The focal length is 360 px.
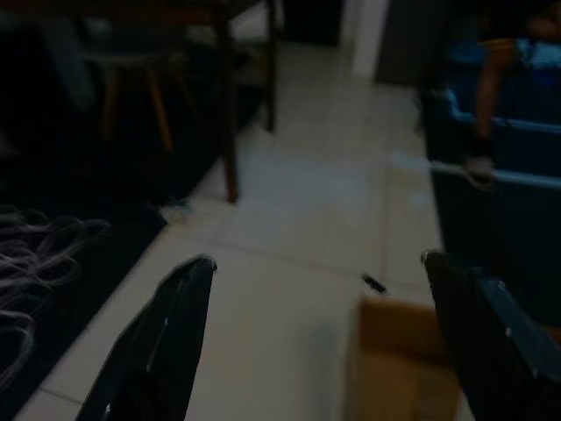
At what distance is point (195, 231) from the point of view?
3.836 ft

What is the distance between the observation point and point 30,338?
0.877 metres

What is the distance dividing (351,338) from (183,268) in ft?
2.407

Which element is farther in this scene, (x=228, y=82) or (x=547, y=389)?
(x=228, y=82)

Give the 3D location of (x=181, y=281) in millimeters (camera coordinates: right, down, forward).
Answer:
(-25, 17, 88)

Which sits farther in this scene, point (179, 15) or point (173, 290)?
point (179, 15)

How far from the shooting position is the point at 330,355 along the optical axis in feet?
2.882

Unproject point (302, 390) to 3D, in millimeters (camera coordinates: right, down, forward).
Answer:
(47, 415, 821)

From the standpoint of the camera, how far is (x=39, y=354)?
851mm

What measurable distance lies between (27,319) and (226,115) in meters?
0.764

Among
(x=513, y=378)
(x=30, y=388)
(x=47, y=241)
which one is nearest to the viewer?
(x=513, y=378)

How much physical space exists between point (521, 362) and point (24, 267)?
1250 millimetres

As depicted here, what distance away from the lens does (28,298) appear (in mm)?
956

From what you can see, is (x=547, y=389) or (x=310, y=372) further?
(x=310, y=372)

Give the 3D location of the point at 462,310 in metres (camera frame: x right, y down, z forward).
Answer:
(0.044, 0.024, 0.086)

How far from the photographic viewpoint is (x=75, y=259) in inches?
41.84

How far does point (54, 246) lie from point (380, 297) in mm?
993

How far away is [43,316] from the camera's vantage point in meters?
0.921

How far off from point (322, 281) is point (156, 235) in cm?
54.8

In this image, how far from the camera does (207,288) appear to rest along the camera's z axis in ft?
0.347

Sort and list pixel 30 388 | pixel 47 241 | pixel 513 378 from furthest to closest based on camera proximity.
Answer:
pixel 47 241
pixel 30 388
pixel 513 378

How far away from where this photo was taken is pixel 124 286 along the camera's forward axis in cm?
100.1

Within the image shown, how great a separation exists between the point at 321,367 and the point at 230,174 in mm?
664
